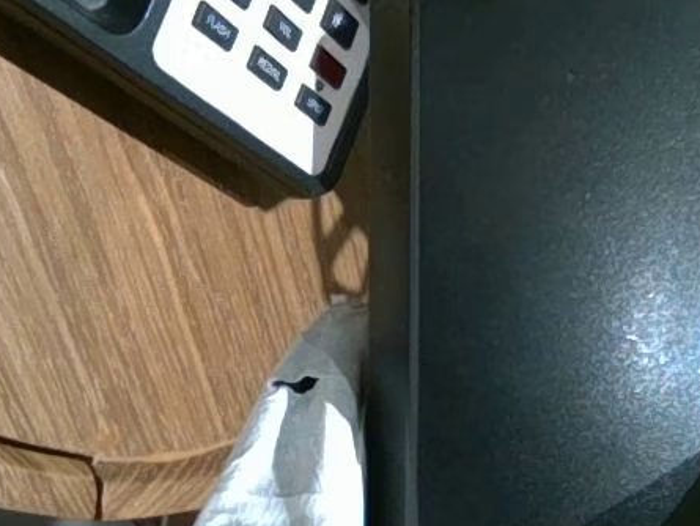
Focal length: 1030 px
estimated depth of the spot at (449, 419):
9.3 cm
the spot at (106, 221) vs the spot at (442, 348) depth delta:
21.5 cm
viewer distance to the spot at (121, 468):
30.6 cm
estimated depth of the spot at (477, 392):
9.4 cm
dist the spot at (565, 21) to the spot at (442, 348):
3.3 cm
